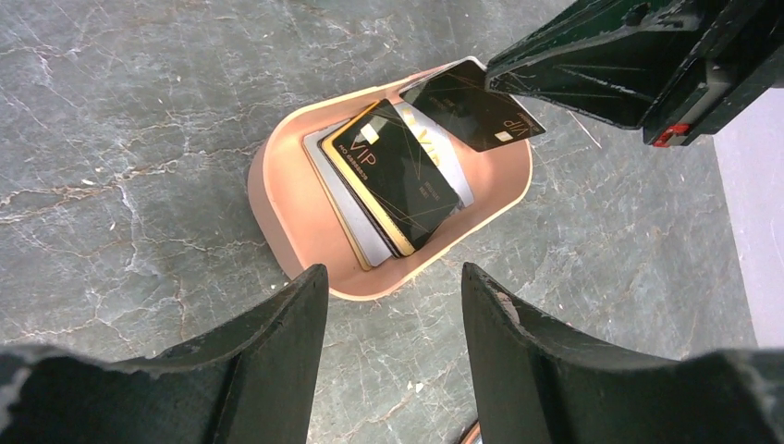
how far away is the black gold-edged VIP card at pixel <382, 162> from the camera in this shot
about 245 millimeters
